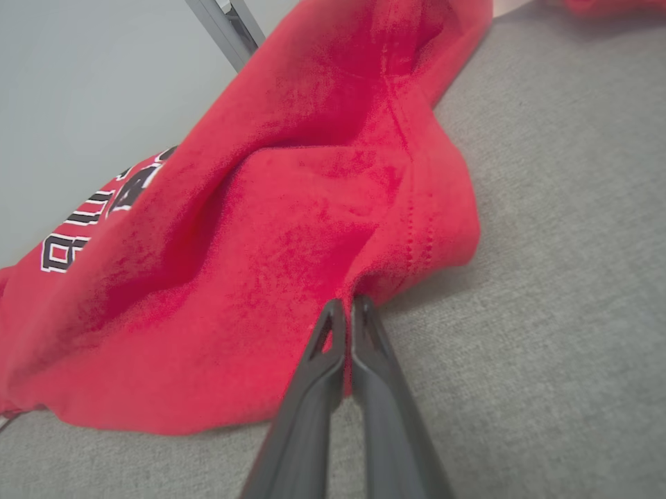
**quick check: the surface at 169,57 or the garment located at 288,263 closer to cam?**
The garment located at 288,263

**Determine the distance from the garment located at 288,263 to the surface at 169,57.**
60.7 cm

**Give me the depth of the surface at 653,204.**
9.5 cm

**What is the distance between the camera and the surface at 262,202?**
12.1 cm

